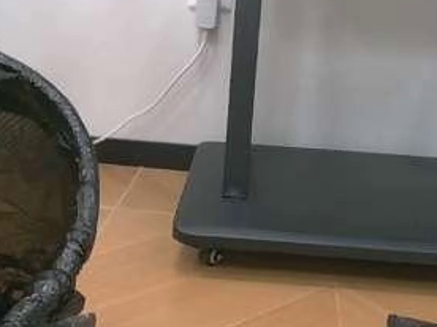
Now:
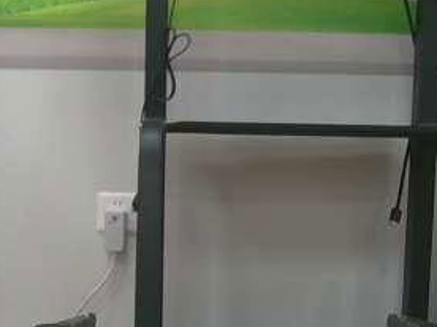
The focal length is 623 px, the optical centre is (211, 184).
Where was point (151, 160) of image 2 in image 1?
out of view
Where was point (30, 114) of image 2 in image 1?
out of view
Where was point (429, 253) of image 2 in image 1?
out of view
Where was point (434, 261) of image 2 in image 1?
out of view
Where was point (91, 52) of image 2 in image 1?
out of view
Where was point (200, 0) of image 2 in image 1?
out of view
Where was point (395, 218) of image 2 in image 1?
out of view
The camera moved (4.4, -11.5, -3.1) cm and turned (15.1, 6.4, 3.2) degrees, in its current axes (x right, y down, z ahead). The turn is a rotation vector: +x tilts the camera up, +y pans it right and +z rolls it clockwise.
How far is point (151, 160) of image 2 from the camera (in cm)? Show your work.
Same point in image 1: out of view, so can't triangulate
Estimated depth ~ 103.3 cm
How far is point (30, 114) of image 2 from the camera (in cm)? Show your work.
Same point in image 1: out of view, so can't triangulate
Estimated depth ~ 129.6 cm
